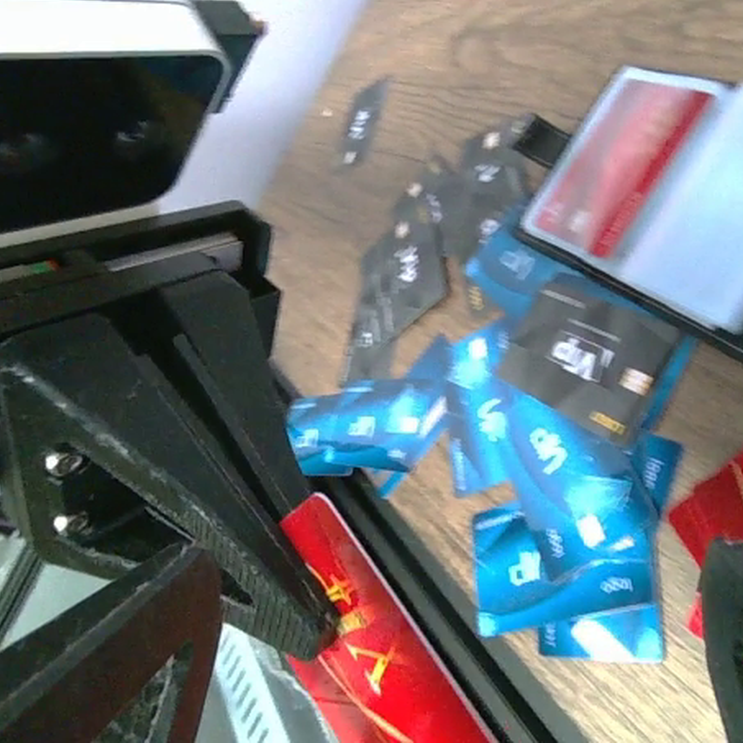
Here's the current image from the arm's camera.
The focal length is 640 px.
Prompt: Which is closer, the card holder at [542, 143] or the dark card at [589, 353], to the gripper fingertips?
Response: dark card

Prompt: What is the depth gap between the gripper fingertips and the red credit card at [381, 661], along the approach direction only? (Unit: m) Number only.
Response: 0.011

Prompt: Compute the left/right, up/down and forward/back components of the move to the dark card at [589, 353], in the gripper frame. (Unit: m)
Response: right 0.058; down 0.051; forward 0.187

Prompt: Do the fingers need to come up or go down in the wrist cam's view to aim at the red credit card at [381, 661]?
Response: down

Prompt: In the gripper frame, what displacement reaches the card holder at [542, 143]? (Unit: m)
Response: right 0.045; up 0.026; forward 0.291

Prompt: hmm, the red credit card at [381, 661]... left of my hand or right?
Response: left

